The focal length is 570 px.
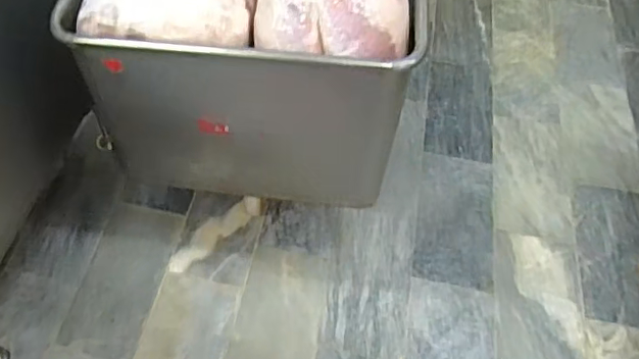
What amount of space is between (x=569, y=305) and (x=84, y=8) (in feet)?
4.174

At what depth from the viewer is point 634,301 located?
1466 mm

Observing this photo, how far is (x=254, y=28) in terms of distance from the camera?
976 mm

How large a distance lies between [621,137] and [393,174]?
67.7cm

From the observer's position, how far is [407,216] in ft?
5.147

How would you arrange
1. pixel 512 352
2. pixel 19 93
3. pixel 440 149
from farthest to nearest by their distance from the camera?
1. pixel 440 149
2. pixel 512 352
3. pixel 19 93

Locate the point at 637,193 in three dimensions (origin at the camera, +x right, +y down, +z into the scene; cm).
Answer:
(84.3, 3.1, 162.6)

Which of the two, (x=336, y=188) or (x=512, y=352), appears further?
(x=512, y=352)

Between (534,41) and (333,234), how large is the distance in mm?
1013

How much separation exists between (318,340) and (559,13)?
4.656 feet

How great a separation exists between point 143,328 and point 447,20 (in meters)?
1.418

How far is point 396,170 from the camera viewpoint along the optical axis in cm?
165.2

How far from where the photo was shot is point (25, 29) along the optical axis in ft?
3.469

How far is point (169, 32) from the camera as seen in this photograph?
92.8 centimetres

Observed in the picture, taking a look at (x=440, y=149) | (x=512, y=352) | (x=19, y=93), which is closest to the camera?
(x=19, y=93)

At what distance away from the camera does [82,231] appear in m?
1.380

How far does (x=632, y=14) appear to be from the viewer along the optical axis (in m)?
2.029

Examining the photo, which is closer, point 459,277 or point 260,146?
point 260,146

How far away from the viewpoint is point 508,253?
1.531m

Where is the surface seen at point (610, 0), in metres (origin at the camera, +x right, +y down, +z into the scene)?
(1.020, -0.639, 2.082)

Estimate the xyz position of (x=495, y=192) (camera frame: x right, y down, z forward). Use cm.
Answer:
(47.5, 3.1, 162.2)

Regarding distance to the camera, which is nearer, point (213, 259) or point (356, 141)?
point (356, 141)

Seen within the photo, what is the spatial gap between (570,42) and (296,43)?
53.71 inches
